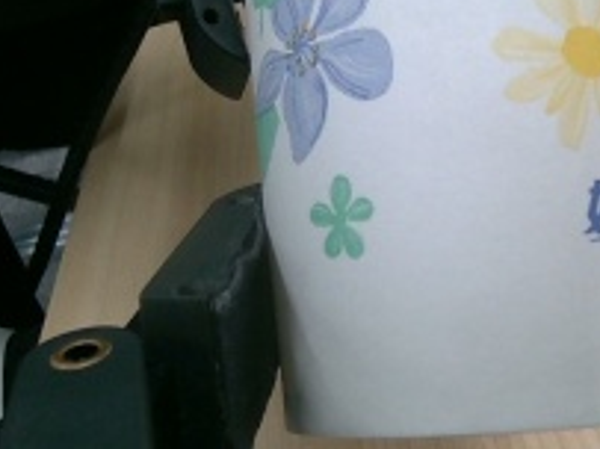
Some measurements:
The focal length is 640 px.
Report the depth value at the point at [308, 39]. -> Its depth is about 7.4 cm.
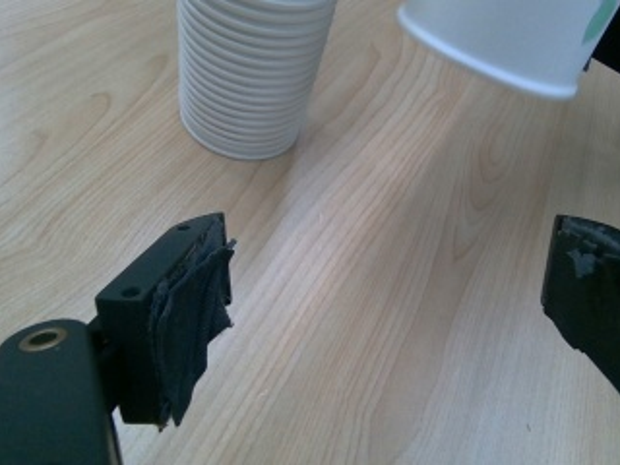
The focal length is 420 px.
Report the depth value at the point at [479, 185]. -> Its depth is about 28.0 cm.
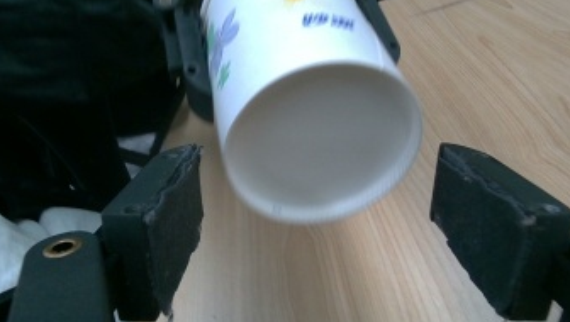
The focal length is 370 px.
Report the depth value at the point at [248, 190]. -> Its depth is about 10.3 cm.
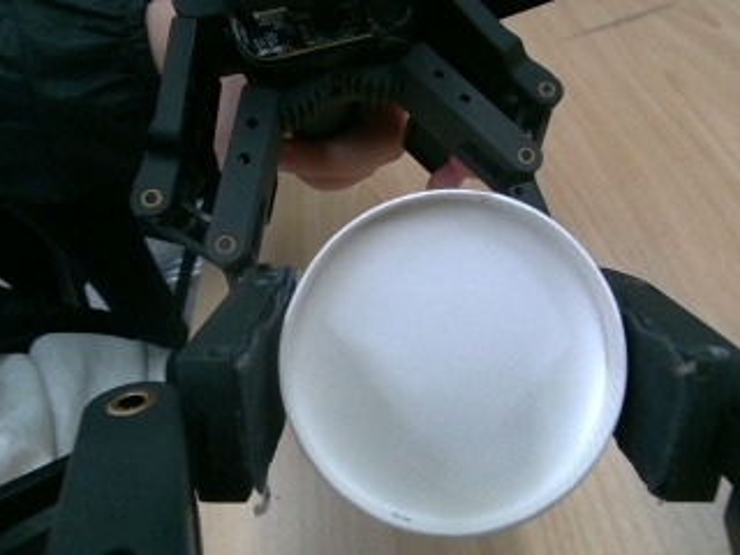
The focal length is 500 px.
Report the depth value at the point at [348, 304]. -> Its depth is about 8.1 cm.
